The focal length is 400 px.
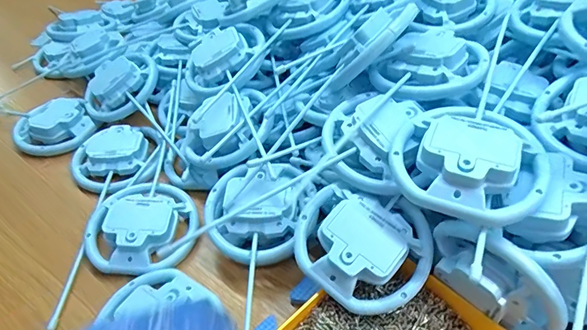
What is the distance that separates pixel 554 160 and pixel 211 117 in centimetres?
30.4

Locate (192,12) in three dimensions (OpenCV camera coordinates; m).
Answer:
(-0.147, -0.223, 0.585)

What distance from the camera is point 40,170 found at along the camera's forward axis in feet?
1.614

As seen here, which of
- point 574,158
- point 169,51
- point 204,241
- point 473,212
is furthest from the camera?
point 169,51

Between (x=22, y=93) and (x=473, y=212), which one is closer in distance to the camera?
(x=473, y=212)

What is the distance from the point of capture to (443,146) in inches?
10.69

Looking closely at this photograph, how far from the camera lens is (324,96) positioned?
40.1 cm

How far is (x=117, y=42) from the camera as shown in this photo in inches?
23.17

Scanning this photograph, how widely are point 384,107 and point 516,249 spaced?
0.145m

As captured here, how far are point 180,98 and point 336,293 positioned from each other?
1.057 feet

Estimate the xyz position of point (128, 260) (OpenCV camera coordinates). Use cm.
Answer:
(-14.9, 8.6, 36.1)

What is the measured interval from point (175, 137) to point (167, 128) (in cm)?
1.5

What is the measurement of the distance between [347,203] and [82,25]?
1.940 feet

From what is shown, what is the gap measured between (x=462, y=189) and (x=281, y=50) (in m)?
0.325

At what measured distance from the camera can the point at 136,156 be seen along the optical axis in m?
0.458

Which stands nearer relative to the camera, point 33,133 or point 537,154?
point 537,154

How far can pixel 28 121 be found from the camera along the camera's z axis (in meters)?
0.495

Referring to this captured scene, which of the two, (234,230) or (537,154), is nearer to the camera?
(537,154)

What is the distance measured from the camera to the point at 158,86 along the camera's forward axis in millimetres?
541

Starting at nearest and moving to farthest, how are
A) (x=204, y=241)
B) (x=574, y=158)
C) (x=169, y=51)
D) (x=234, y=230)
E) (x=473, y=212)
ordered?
(x=473, y=212) → (x=574, y=158) → (x=234, y=230) → (x=204, y=241) → (x=169, y=51)

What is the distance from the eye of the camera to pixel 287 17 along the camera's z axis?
489 millimetres

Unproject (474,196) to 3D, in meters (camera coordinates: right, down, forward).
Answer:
(0.116, 0.020, 0.258)

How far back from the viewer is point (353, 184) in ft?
1.074
